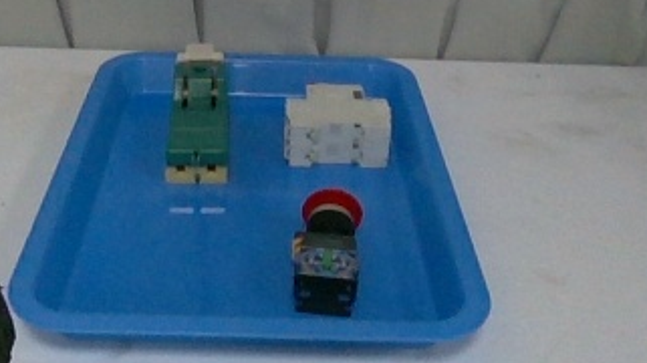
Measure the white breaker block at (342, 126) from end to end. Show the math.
Real span ≈ 7.3 cm
Edge pixels: (287, 126), (390, 126)
Span in pixels = 390 - 287 = 103 px
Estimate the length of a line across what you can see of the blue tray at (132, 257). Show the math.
Real span ≈ 25.5 cm
Edge pixels: (47, 194), (456, 203)
Span in pixels = √((456 - 47)² + (203 - 194)²) = 409 px
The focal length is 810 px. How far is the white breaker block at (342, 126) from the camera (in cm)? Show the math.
Depth = focal length · real span / span in pixels = 810 · 7.3 / 103 = 57.4 cm
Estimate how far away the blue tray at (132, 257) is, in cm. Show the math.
Depth = focal length · real span / span in pixels = 810 · 25.5 / 409 = 50.5 cm
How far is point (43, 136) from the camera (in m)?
0.630
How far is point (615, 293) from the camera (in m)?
0.484
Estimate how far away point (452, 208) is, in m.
0.497
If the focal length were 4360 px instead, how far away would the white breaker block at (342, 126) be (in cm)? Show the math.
Depth = focal length · real span / span in pixels = 4360 · 7.3 / 103 = 309.0 cm
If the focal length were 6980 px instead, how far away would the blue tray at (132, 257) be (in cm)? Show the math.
Depth = focal length · real span / span in pixels = 6980 · 25.5 / 409 = 435.2 cm
